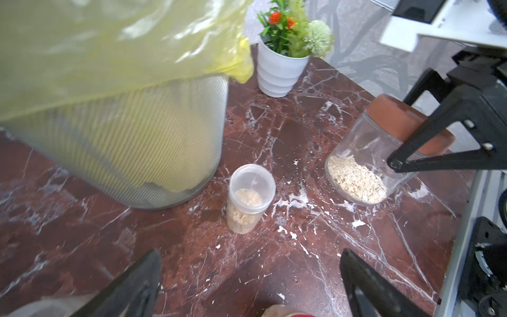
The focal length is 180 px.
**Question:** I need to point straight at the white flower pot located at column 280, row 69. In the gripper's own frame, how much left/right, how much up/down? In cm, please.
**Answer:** It's 6.5cm right and 7.2cm up.

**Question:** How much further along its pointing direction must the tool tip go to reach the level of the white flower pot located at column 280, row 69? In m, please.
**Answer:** Close to 0.384m.

